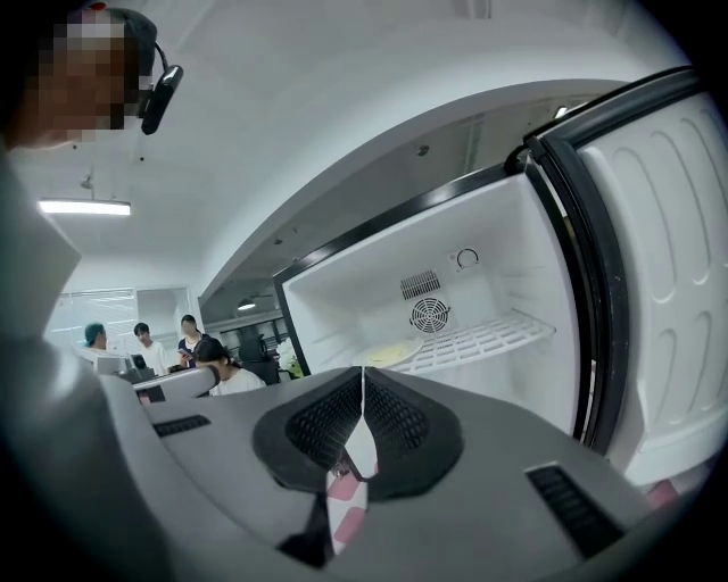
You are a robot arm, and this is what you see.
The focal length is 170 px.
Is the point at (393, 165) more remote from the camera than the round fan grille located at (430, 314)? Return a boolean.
True
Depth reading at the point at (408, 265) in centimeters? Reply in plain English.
About 39.2 cm from the camera.
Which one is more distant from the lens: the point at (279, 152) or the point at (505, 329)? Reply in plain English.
That's the point at (279, 152).
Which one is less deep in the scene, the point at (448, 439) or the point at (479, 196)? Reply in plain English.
The point at (448, 439) is nearer the lens.
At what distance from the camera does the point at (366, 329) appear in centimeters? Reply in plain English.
I'd estimate 44.5 cm.
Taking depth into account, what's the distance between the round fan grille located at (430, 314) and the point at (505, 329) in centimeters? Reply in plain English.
About 16.0 cm.
